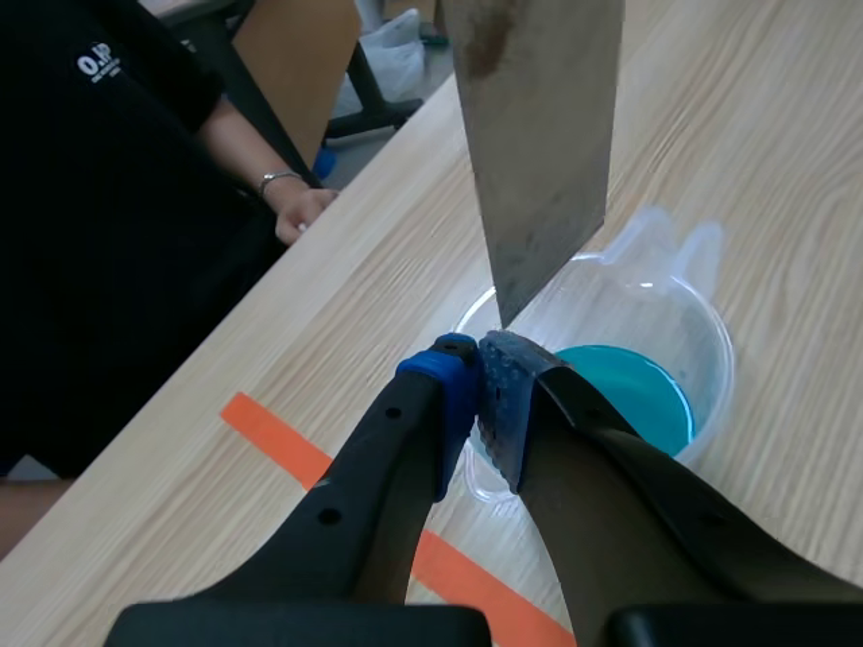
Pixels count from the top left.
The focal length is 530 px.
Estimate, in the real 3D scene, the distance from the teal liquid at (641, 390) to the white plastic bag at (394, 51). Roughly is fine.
~187 centimeters.

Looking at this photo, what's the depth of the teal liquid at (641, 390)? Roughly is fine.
~23 centimeters.

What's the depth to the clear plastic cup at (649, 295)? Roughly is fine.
~20 centimeters.

